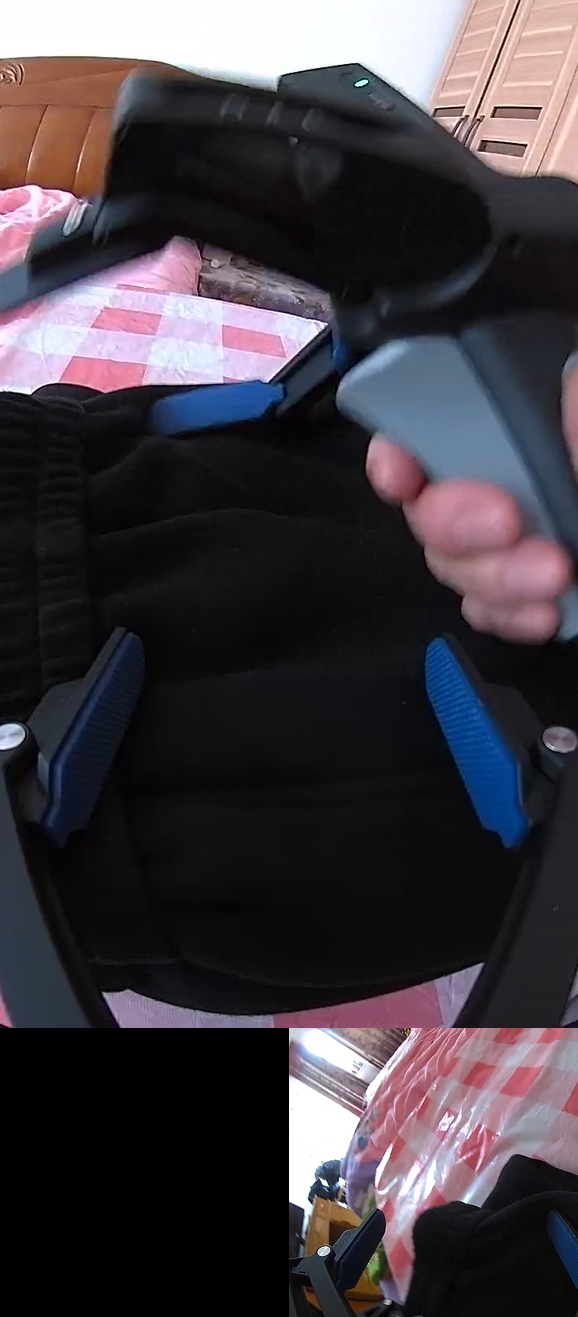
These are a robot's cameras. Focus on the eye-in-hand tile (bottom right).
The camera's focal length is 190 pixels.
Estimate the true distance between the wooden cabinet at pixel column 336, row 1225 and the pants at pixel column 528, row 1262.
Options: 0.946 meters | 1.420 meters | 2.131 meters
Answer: 2.131 meters
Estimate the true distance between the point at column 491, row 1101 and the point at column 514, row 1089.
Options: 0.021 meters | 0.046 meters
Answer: 0.046 meters
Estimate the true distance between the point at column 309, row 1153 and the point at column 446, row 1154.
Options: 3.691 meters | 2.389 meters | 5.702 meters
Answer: 3.691 meters
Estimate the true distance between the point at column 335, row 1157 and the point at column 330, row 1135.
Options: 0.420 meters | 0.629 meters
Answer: 0.420 meters
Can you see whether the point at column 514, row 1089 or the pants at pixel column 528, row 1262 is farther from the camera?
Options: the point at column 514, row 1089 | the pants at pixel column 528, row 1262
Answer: the point at column 514, row 1089
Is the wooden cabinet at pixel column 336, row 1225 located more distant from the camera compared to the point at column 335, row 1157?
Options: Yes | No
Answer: No
